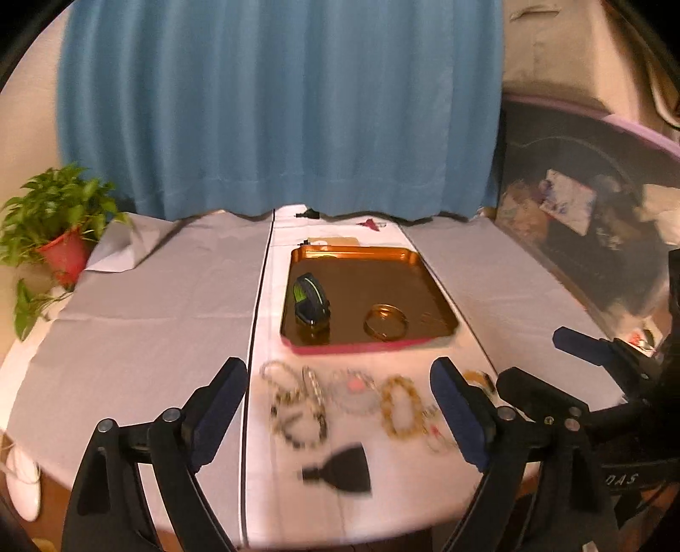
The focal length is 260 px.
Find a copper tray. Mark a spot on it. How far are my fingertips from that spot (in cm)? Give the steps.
Where the fingertips would meet: pixel (337, 356), depth ≈ 13.1 cm
Copper tray: pixel (357, 278), depth ≈ 46.8 cm
Ahead = object depth - fingertip depth = 46.8 - 13.1 = 33.7 cm
Right of the fingertips ≈ 3.5 cm
Down from the fingertips ≈ -5.2 cm
Distance = sqrt(ahead^2 + right^2 + down^2) = sqrt(33.7^2 + 3.5^2 + (-5.2)^2) = 34.3 cm
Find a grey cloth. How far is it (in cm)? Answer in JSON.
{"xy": [138, 338], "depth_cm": 31.9}
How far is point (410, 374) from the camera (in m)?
0.305
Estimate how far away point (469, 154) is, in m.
0.577
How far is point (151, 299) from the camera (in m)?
0.393
